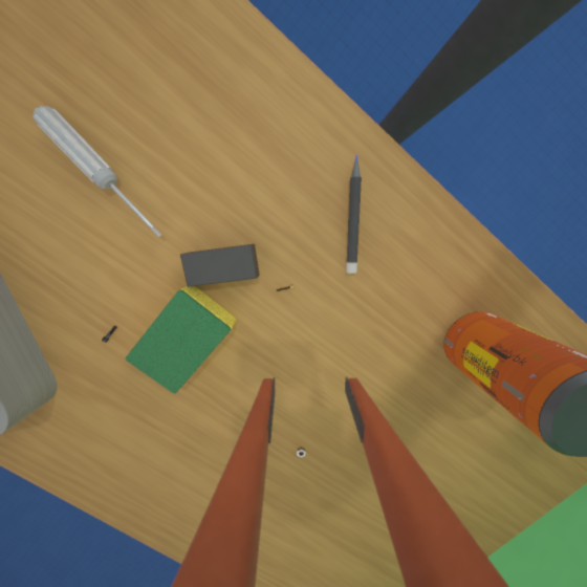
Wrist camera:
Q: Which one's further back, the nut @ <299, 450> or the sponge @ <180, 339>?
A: The nut
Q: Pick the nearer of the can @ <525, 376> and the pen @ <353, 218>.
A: The can
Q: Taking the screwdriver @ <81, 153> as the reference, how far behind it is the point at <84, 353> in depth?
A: 65 millimeters
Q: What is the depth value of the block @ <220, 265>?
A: 246 millimeters
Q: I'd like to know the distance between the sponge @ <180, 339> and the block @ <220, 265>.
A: 80 millimeters
